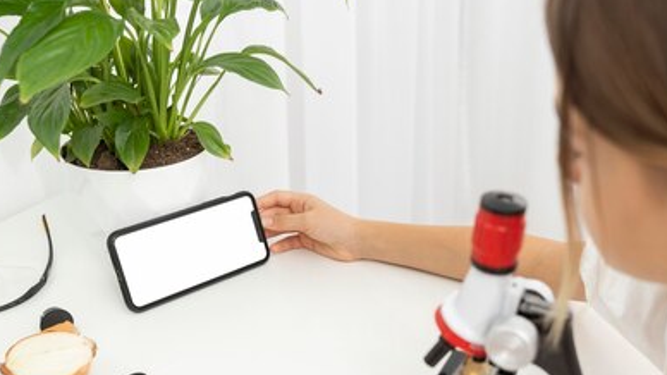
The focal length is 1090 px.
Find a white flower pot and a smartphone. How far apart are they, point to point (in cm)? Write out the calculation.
White flower pot: at (141, 191), depth ≈ 94.3 cm
Smartphone: at (188, 250), depth ≈ 94.0 cm
Difference in the image plane ≈ 6.5 cm
Depth difference = 94.3 - 94.0 = 0.3 cm
Straight-line distance = sqrt(difference in the image plane^2 + depth difference^2) = sqrt(6.5^2 + 0.3^2) = 6.5 cm
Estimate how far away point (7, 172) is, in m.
1.105
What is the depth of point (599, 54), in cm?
57.5
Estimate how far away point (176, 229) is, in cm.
93.7
